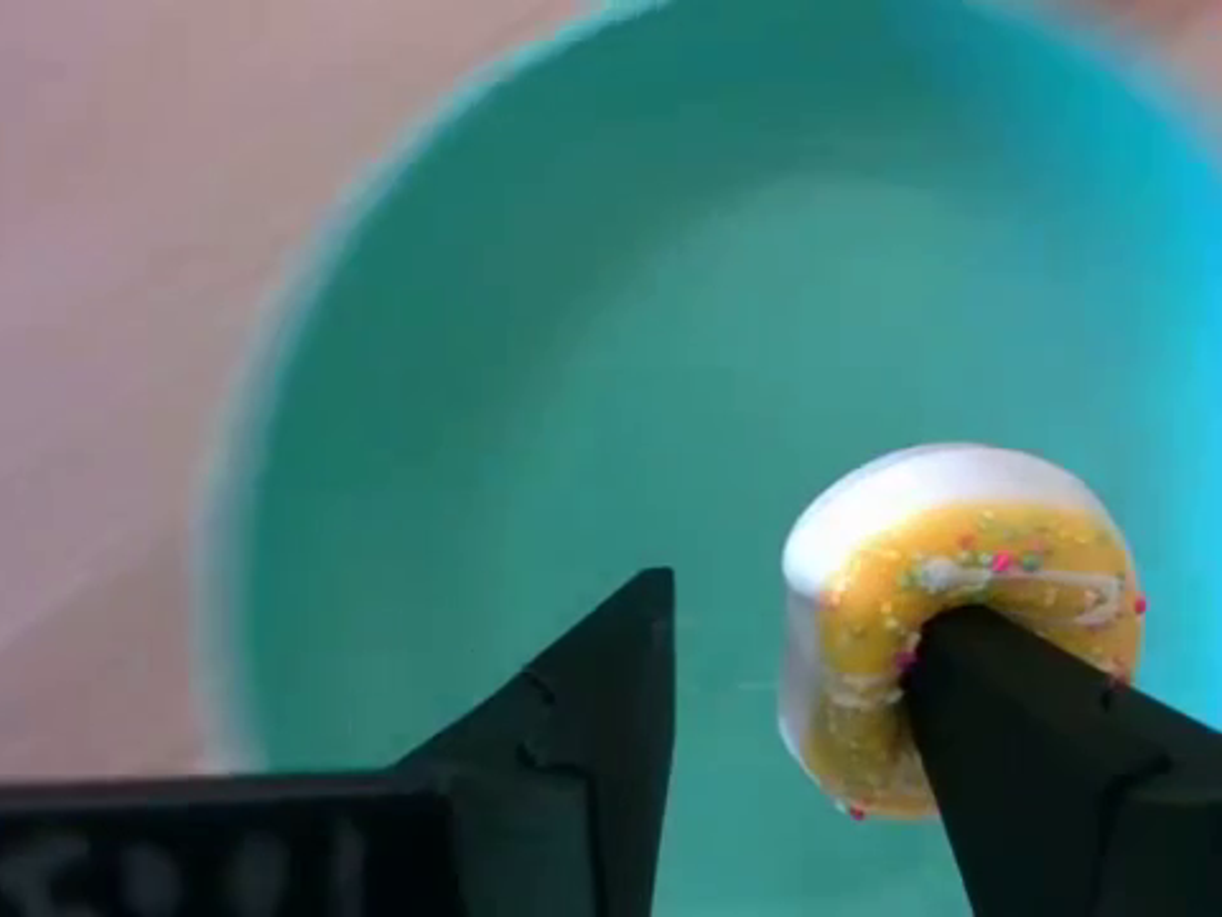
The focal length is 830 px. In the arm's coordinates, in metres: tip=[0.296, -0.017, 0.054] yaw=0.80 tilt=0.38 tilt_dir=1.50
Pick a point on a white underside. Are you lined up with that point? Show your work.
White underside: pixel (943, 477)
Where the gripper would land: (801, 609)
Gap right in the picture ≈ 0.009 m
Gap up in the picture ≈ 0.020 m
Picture right, in the arm's axes = (cos(yaw), sin(yaw)) = (cos(0.80), sin(0.80)) = (0.697, 0.717)
Picture up, in the arm's axes = (-sin(yaw), cos(yaw)) = (-0.717, 0.697)
Move = gap right × picture right + gap up × picture up = 0.009 × (0.697, 0.717) + 0.020 × (-0.717, 0.697) = (-0.008, 0.020) m
New position = tip + move = (0.296, -0.017) + (-0.008, 0.020) = (0.288, 0.003) m
Length of the move = √((-0.008)² + 0.020²) = 0.022 m
Lined up (within 0.02 m)? 0.022 ≥ 0.02, so no
